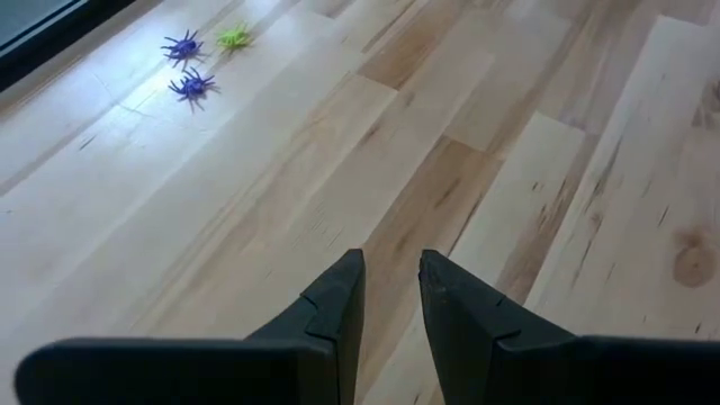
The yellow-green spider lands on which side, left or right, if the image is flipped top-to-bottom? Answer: left
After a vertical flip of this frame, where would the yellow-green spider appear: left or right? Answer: left
